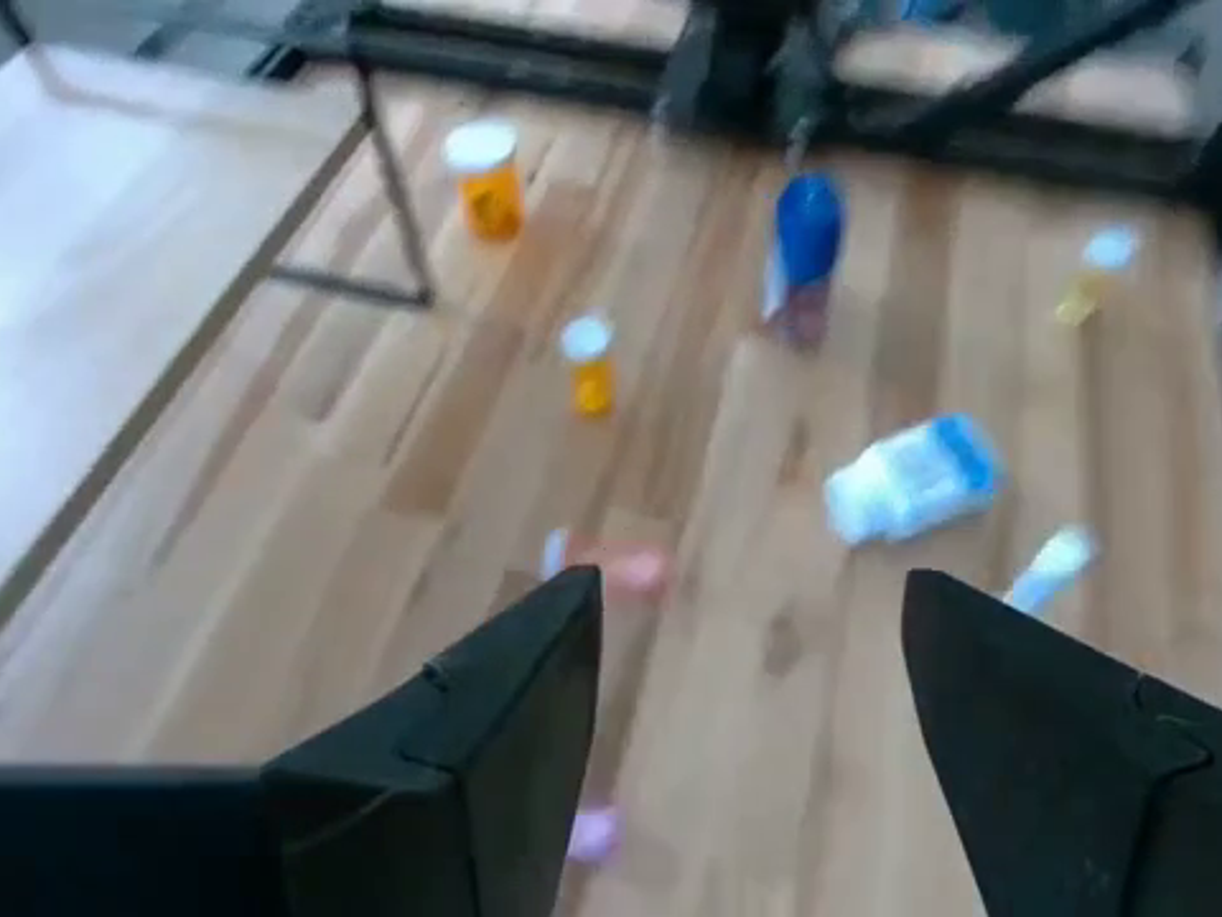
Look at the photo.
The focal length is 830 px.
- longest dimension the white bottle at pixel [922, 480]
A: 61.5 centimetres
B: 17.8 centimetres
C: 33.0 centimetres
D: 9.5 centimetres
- D
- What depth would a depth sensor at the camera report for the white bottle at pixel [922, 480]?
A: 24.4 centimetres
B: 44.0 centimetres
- B
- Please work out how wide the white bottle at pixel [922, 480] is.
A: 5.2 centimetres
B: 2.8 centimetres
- A
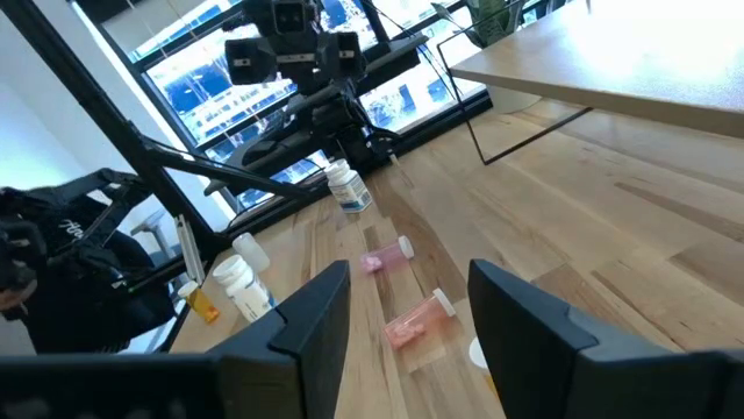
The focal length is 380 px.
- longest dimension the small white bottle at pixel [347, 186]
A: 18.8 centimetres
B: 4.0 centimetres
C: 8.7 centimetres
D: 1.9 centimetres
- C
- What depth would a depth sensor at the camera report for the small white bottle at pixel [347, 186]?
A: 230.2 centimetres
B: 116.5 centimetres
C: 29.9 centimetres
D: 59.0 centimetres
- D
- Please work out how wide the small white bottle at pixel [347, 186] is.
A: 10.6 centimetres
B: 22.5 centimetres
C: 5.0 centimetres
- C
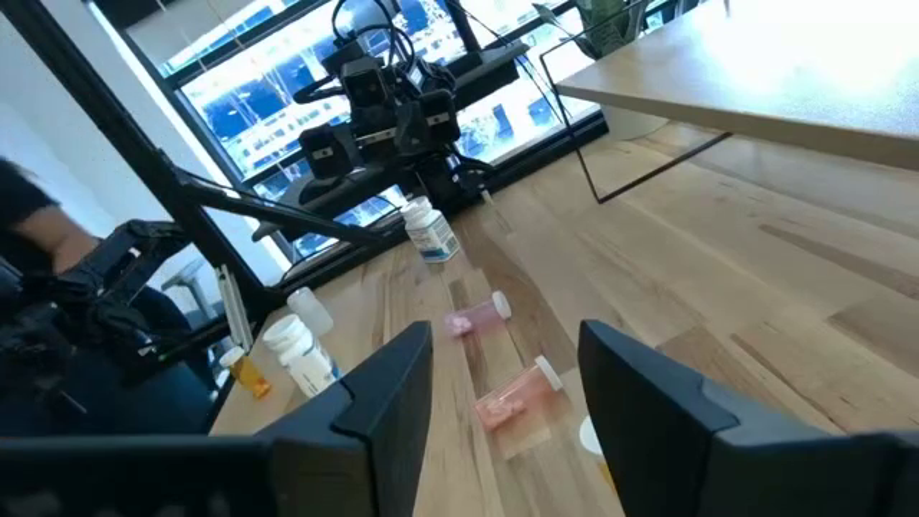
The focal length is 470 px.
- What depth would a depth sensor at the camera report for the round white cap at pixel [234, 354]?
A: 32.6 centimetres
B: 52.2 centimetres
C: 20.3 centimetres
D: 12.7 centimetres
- B
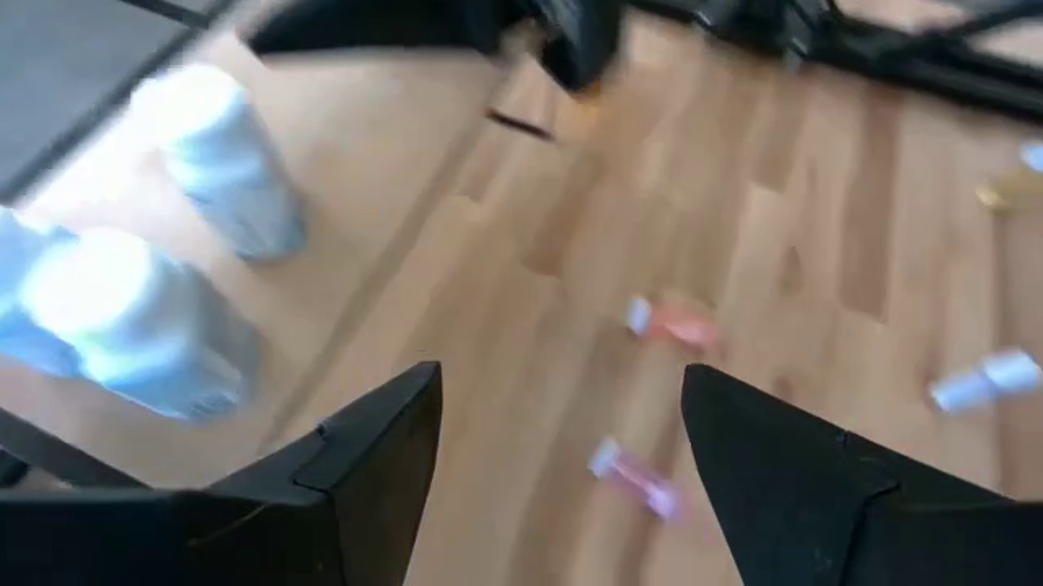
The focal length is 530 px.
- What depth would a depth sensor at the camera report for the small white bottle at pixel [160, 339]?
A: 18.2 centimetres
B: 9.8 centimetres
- A
